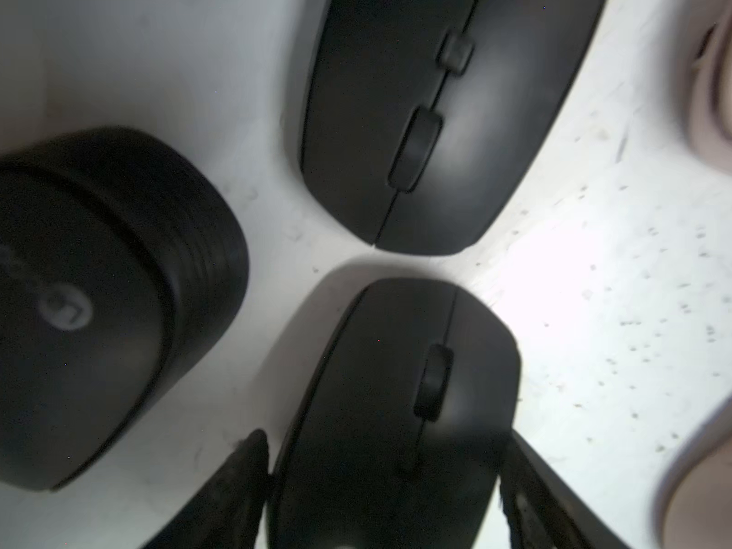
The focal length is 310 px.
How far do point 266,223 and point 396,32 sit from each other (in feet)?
0.187

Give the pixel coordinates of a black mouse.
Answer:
(395, 381)

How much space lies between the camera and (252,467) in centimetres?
8.3

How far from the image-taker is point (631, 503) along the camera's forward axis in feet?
0.367

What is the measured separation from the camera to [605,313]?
0.328ft

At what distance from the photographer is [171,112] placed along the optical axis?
88 millimetres

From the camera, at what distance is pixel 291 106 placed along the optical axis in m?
0.088

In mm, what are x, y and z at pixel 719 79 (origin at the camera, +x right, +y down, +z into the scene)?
(93, -48, 75)

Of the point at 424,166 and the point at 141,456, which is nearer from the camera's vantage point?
the point at 424,166

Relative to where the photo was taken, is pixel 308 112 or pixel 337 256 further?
pixel 337 256

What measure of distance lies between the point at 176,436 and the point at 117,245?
6.8cm

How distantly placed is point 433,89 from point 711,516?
6.15 inches

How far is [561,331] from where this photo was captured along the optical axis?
0.100 meters

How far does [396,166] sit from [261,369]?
72 mm

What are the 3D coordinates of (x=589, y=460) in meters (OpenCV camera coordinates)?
(0.081, 0.063, 0.108)

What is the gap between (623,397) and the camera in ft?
0.344

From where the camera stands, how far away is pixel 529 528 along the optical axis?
78mm
